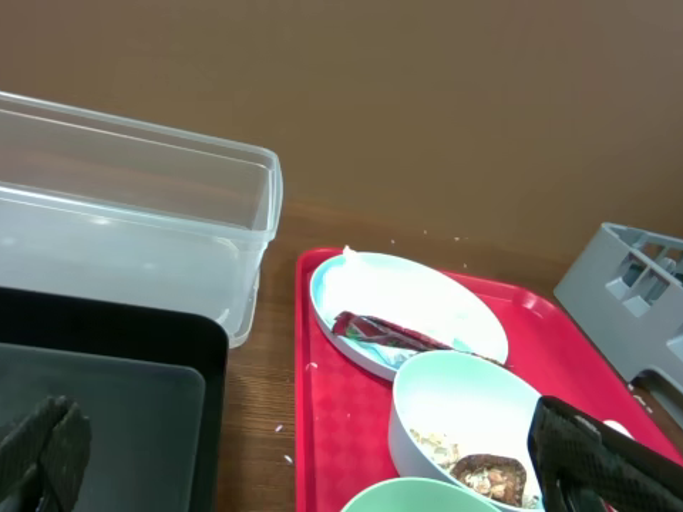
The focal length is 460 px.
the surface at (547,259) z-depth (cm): 68.7
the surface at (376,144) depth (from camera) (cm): 60.0
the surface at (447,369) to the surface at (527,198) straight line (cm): 41.2
